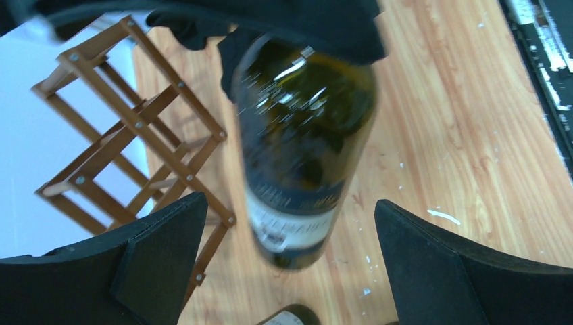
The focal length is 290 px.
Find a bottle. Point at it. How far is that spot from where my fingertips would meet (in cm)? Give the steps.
Where the fingertips would meet: pixel (290, 202), depth ≈ 14.9 cm
Bottle: pixel (305, 94), depth ≈ 12.3 cm
Forward = object depth - fingertip depth = 12.3 - 14.9 = -2.6 cm
Right of the fingertips ≈ 0.6 cm
Down from the fingertips ≈ -4.8 cm
Total distance = √(forward² + right² + down²) = √((-2.6)² + 0.6² + (-4.8)²) = 5.5 cm
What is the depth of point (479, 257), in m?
0.075
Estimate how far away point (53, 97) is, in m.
0.426
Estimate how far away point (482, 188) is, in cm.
29.5
